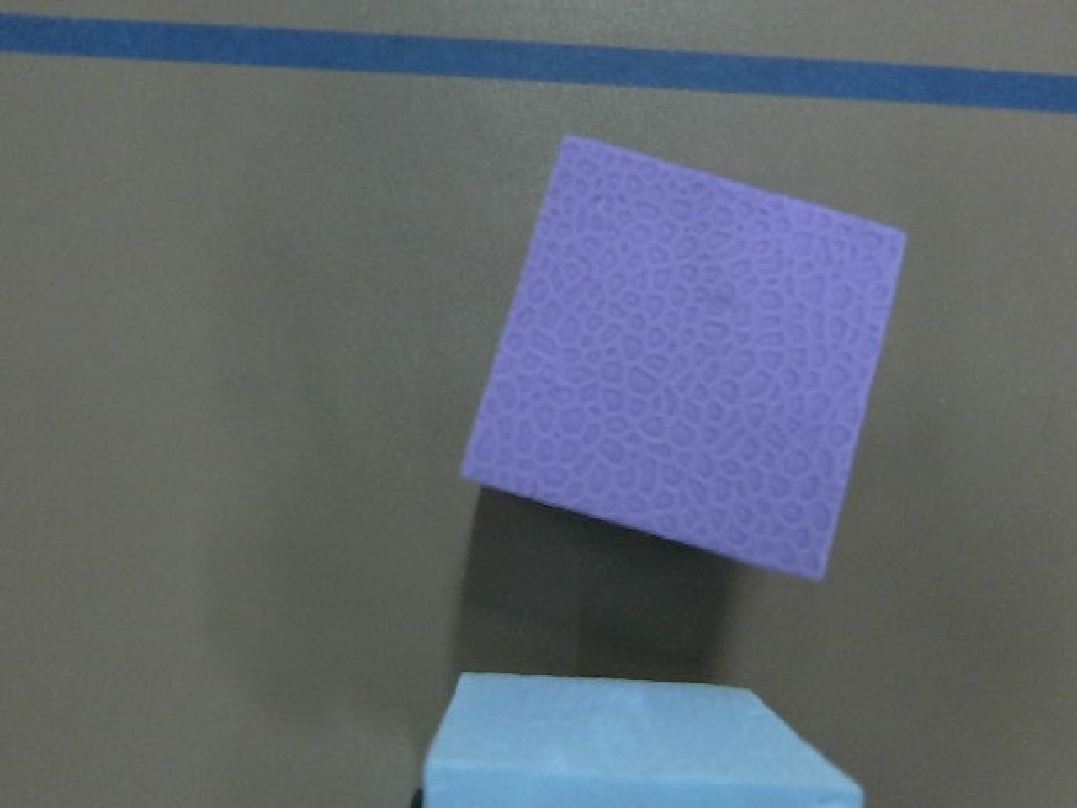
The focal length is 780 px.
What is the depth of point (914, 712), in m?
0.183
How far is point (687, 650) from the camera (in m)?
0.183
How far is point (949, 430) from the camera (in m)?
0.189
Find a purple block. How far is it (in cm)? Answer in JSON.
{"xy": [690, 354], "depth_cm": 12.7}
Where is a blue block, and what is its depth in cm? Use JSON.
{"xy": [631, 748], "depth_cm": 11.4}
